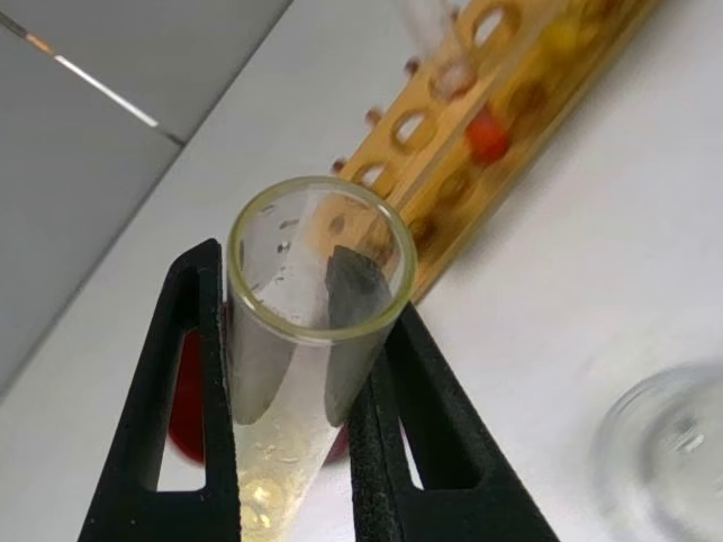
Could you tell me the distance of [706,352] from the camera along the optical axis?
35.5cm

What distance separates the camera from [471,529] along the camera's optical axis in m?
0.078

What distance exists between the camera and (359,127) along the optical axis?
0.461m

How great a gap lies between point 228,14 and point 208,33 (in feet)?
0.062

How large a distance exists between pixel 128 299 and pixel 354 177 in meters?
0.230

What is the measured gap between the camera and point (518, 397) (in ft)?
1.248

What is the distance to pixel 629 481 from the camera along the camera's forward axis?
0.349 metres

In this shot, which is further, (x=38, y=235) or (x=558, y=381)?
(x=38, y=235)

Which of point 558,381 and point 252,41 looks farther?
point 252,41

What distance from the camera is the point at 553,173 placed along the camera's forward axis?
407 millimetres

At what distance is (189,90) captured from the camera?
49.6cm

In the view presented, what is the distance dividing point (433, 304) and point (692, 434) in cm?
13.4

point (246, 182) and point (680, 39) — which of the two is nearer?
point (680, 39)

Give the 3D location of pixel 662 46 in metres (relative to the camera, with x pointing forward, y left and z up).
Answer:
(0.407, -0.150, 0.114)

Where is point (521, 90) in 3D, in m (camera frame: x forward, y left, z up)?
(0.401, -0.080, 0.093)

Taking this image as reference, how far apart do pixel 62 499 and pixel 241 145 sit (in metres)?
0.278

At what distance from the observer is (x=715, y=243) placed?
1.207ft
